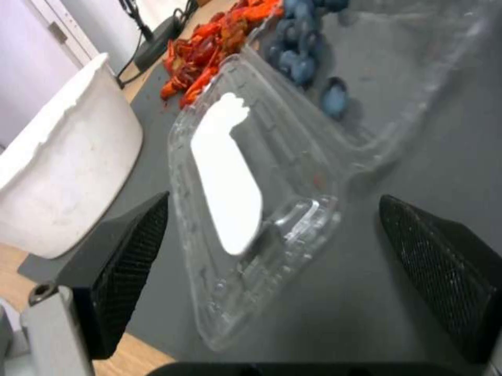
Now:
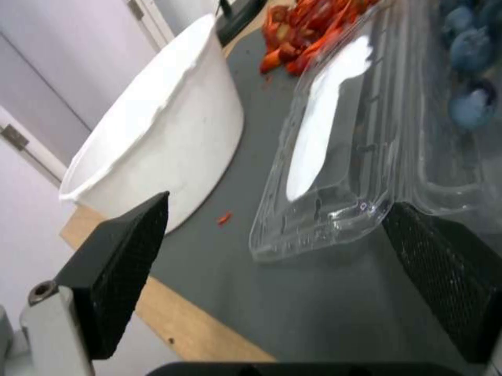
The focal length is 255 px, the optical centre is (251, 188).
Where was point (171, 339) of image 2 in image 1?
hidden
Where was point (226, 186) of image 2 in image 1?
[120, 203]
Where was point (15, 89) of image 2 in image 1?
out of view
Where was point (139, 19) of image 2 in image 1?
[62, 42]
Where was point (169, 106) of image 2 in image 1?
[50, 140]
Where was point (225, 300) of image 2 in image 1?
hidden
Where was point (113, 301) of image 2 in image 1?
on the gripper
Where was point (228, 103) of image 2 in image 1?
[120, 131]
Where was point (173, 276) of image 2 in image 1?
hidden
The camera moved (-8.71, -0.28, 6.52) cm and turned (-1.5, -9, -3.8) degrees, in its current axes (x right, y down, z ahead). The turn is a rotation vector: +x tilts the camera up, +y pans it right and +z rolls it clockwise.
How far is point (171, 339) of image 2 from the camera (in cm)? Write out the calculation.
In image 1: hidden, so can't triangulate
Estimated depth ~ 21.8 cm
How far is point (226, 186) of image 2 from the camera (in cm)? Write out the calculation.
In image 1: (120, 203)
Lens distortion: small
Without the rotation = (120, 203) rotated by (1.5, 9, 3.8) degrees = (167, 189)
Disparity in x = 167 - 226 = -59 px
Pixels from centre = 167 - 251 = -84 px
Depth = (focal length * move right - pixels from centre * move ahead) / disparity = (255 * (-8.71) - (-84) * 6.52) / (-59) = (-2221.05 - (-547.68)) / (-59) = -1673.37 / (-59) = 28.4 cm
